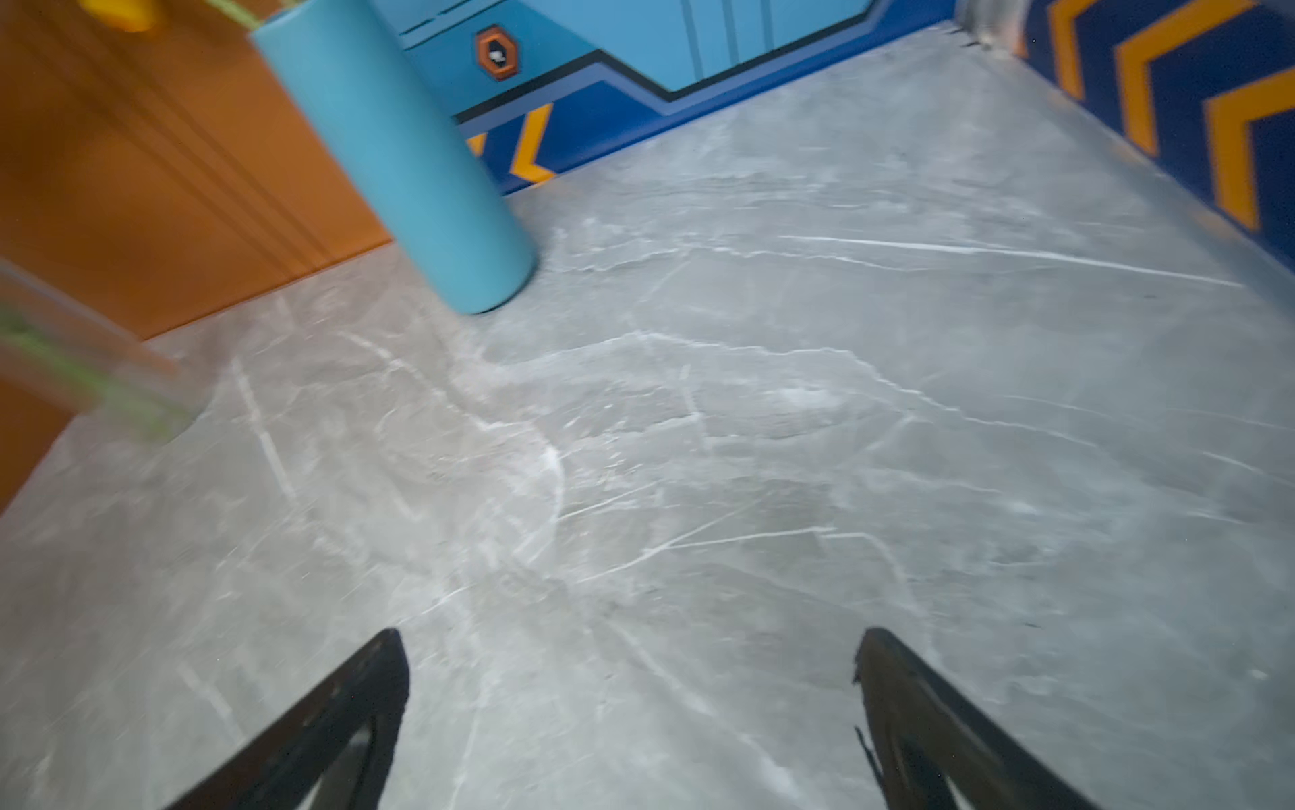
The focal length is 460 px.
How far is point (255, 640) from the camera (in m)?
0.312
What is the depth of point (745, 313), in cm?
31.6
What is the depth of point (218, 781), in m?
0.060
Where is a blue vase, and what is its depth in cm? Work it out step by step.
Pixel: (405, 155)
Edges: (353, 185), (449, 117)
Size in pixels = √((449 − 353)² + (185 − 117)²) = 118 px
True size ≈ 8.3 cm
Distance = focal length × true size / size in pixels = 460 × 8.3 / 118 = 32.4 cm
